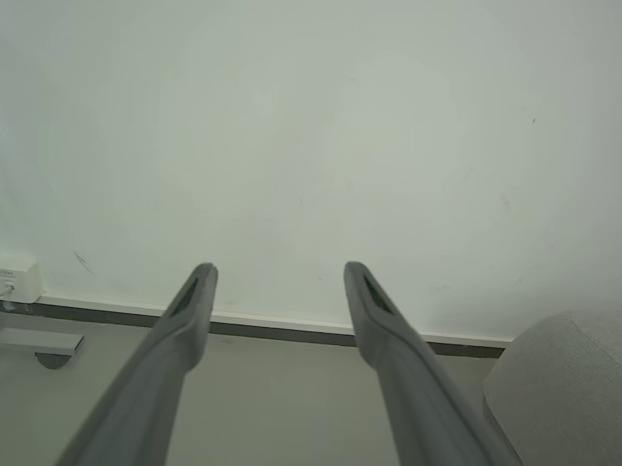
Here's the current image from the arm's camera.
depth from camera for the spot at pixel 130,57 approx. 50.6 cm
is the spot at pixel 572,345 closer than 23 cm to the camera
True or false? false
Let me know how far beyond the spot at pixel 527,157 the spot at pixel 427,296 sits along the viewing direction. approx. 12.5 cm
What distance separates the spot at pixel 470,90 from the camera? approx. 60.0 cm
what is distance of the spot at pixel 10,48 to the camera approx. 47.1 cm
Distance of the spot at pixel 484,57 from camera < 80 cm? True or false? true
I'd like to know the distance between the spot at pixel 130,57 and the spot at pixel 484,57. approx. 60.6 cm
